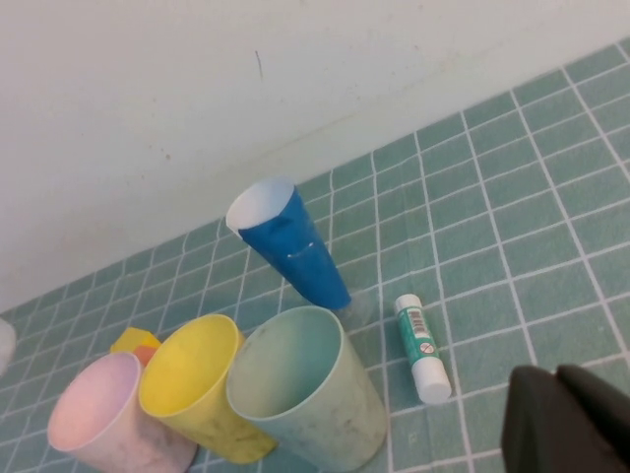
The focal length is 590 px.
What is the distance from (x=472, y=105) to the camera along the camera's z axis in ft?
1.90

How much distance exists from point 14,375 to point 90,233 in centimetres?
17.7

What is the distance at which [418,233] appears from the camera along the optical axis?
48.3 cm

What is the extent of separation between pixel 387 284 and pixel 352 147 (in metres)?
0.21

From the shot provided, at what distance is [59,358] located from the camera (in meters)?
0.62

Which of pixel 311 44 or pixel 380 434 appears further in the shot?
pixel 311 44

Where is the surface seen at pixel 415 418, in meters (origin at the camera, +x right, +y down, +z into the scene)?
(0.065, 0.105, 0.361)

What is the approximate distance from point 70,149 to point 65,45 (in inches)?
4.54

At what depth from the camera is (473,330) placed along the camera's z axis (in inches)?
15.22

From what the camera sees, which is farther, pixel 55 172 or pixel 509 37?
pixel 55 172

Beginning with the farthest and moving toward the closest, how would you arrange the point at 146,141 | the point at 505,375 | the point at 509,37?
the point at 146,141 > the point at 509,37 > the point at 505,375

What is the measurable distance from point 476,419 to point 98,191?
49.0 centimetres

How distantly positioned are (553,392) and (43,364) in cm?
62.2

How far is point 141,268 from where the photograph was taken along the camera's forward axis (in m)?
0.67

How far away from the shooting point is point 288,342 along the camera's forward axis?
373mm

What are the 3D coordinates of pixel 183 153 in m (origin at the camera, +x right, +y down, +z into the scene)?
(-0.131, -0.097, 0.631)

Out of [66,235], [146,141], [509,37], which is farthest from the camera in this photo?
[66,235]

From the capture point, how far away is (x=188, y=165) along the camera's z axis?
640 mm

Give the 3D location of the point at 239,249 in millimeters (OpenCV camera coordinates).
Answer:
(-68, 6, 599)

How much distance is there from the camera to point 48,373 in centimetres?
60.3

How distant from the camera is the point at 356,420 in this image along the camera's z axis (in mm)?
330

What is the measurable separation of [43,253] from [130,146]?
206 millimetres

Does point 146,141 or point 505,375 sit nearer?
point 505,375
